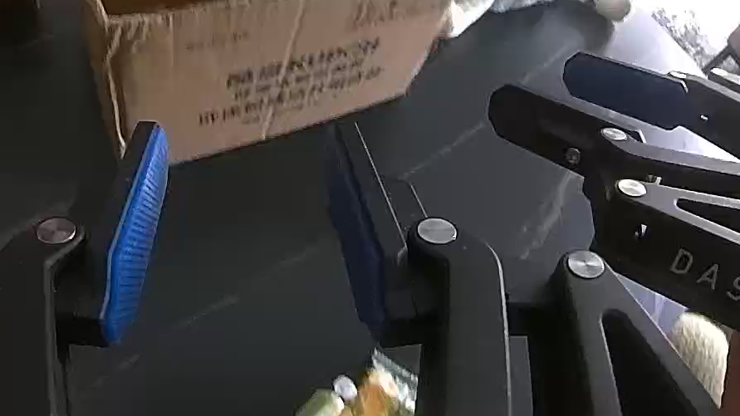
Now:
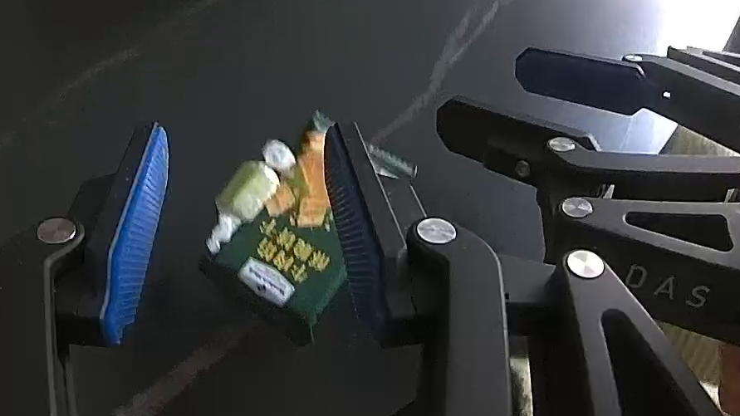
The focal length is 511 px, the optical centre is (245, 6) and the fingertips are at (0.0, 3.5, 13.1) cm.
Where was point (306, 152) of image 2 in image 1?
[364, 384]
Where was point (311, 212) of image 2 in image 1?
out of view
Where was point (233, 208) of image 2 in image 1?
out of view
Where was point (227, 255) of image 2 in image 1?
out of view
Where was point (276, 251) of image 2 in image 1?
out of view
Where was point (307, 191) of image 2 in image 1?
[363, 411]
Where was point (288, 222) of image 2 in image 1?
out of view
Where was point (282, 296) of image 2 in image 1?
out of view
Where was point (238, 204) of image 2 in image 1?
out of view
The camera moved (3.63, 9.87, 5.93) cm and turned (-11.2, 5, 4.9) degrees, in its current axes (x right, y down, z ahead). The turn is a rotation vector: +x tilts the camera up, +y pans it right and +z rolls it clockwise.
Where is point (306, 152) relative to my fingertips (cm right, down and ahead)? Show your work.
Same point in image 1: (364, 384)
Lens distortion: too large to triangulate
Depth ~ 20.6 cm
Right of the camera ~ 2.5 cm
Down from the camera ~ 6.1 cm
From the fingertips = (right, down, depth) - fingertips = (2.5, 6.1, 20.6) - (0.0, 3.5, 13.1) = (2.5, 2.6, 7.5) cm
If I closed now, would that point be between the fingertips? no
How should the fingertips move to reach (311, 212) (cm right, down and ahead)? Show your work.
Same point in image 1: out of view, so can't triangulate
Depth ~ 19.0 cm
Right of the camera ~ 2.6 cm
Down from the camera ~ 8.2 cm
From the fingertips = (right, down, depth) - fingertips = (2.6, 8.2, 19.0) - (0.0, 3.5, 13.1) = (2.6, 4.7, 5.9) cm
If I closed now, would that point be between the fingertips? no
